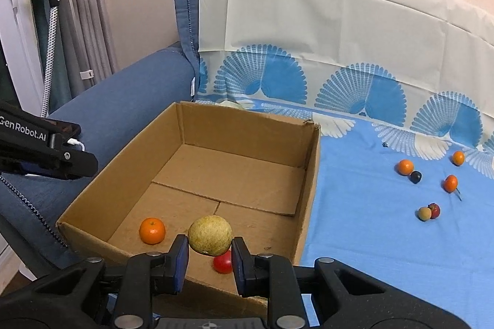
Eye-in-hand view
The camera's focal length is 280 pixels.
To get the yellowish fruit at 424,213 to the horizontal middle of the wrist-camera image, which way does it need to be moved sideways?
left
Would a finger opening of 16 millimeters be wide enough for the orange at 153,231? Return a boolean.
false
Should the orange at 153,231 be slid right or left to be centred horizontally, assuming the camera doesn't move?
right
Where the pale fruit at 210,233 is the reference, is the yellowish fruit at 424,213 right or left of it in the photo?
right
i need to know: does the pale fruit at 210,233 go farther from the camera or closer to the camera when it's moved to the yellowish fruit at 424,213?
farther
